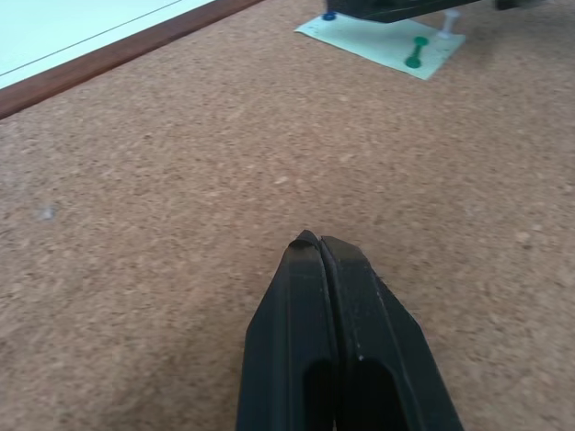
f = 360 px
Which one is more distant from the lens: the dark green pushpin at (418, 52) or the surface at (12, 165)?
the dark green pushpin at (418, 52)

From this vantage point, how far off is the surface at (208, 345)?
about 9.1 cm

what depth is the surface at (182, 119) at
about 14.6 cm

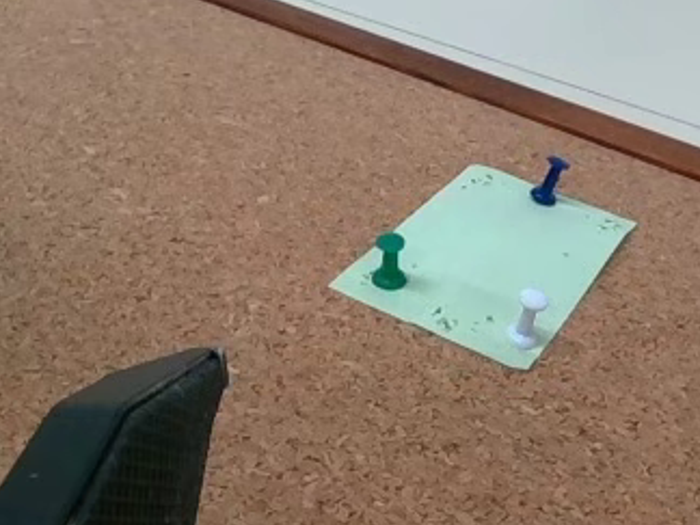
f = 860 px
Which one is more distant from the lens: the green note at (476, 262) or the surface at (342, 59)?
the surface at (342, 59)

From this vantage point, how far off is the white pin at (528, 320)?
about 18.5 cm

what depth is the green pin at (387, 262) at
about 19.6 cm

